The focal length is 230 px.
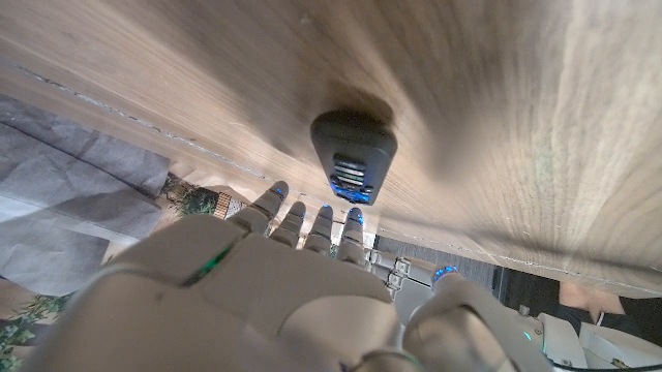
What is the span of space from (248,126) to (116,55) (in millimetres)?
76

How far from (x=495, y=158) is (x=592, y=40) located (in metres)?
0.066

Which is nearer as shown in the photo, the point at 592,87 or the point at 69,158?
the point at 592,87

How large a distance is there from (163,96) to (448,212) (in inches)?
10.38

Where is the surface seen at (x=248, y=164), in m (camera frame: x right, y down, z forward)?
(-0.116, -0.037, 0.311)

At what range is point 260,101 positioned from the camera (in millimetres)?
130

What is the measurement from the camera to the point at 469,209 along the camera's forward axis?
0.211 m

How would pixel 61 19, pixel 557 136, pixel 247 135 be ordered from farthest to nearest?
pixel 247 135, pixel 61 19, pixel 557 136

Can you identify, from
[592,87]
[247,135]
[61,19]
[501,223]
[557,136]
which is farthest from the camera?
[501,223]

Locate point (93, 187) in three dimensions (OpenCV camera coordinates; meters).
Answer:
(-0.444, -0.011, 0.427)

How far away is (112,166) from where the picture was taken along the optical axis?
43.8 cm

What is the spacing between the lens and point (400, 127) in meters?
0.113

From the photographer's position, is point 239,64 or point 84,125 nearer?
point 239,64

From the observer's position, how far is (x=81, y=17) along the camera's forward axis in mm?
103

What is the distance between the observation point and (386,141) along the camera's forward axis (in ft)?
0.336

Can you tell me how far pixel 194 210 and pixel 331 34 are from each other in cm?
55.0

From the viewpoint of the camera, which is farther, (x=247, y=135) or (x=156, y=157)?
(x=156, y=157)

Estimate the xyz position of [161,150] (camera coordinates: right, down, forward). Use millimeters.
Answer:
(-306, -72, 410)

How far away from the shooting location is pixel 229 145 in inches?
9.45

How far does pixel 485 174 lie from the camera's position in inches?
5.28

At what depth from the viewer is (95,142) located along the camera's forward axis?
41.8 cm

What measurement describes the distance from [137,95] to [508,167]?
0.257 m

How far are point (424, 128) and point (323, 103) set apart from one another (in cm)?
4.9
